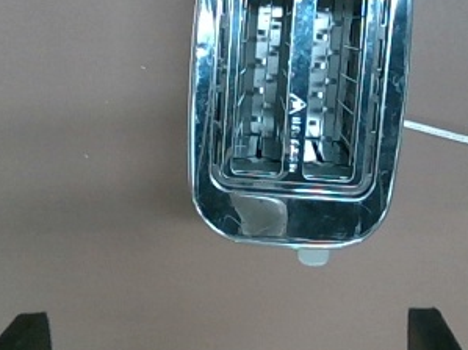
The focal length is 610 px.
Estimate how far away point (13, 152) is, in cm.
62.2
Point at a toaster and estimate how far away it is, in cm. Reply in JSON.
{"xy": [298, 91], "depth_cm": 43.7}
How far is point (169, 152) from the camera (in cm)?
62.3
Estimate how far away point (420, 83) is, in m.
0.615
